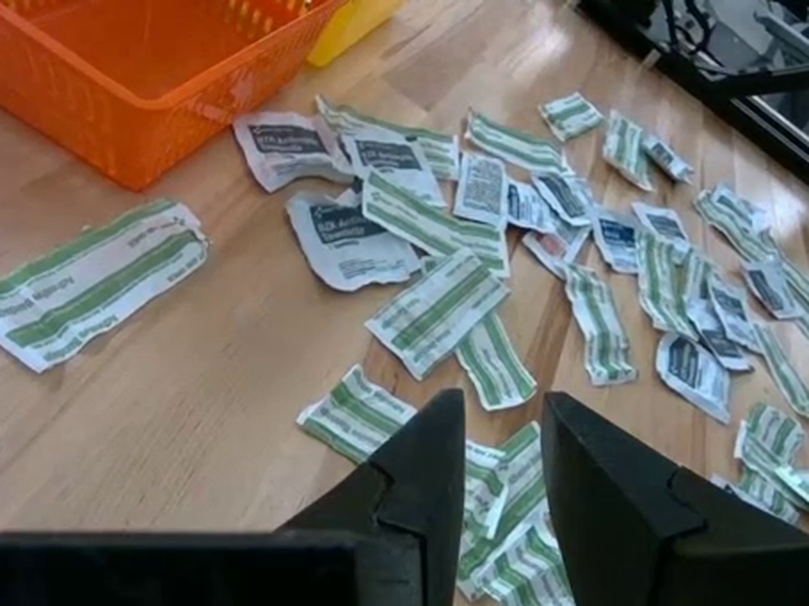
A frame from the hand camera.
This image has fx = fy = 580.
Compared with the left side of the image, does the right side show less or more of the orange basket seen at (x=132, y=103)? Answer: less
If this photo were cut into a left photo and a right photo, which one, left or right, would the orange basket seen at (x=132, y=103) mostly be missing from? Answer: right
Does the green-striped adhesive bandage packet seen at (x=68, y=295) fall inside the left half of the frame? Answer: yes
